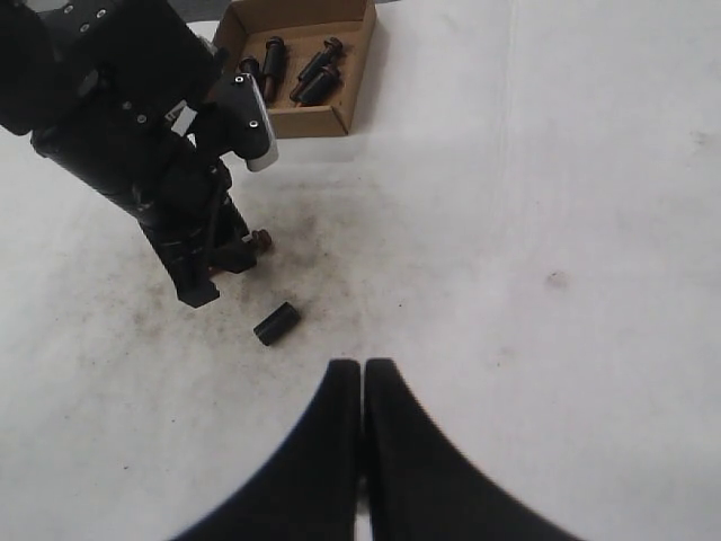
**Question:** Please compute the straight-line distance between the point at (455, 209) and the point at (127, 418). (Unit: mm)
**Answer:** 309

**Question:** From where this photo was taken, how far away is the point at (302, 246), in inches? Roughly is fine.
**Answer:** 18

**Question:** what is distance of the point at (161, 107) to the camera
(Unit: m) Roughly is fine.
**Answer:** 0.29

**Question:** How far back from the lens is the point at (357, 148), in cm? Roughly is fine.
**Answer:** 50

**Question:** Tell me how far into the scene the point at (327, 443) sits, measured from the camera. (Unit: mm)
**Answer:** 83

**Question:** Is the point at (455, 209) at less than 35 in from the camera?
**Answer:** yes

